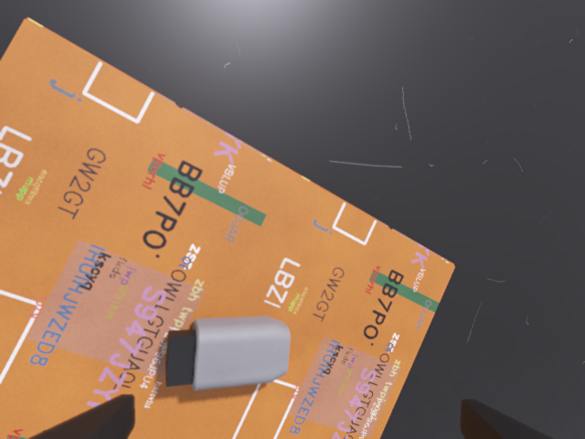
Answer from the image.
Measured point to point, the point at (x=308, y=325) and the plug at pixel (x=228, y=352) are 4 cm apart.
The scene depth at the book at pixel (x=175, y=250) is 13 cm.
The direct distance between the point at (x=222, y=49) and the book at pixel (x=175, y=250) works out to 8 cm.
The real-world distance between the point at (x=583, y=38) and the point at (x=505, y=328) is approximately 18 cm.
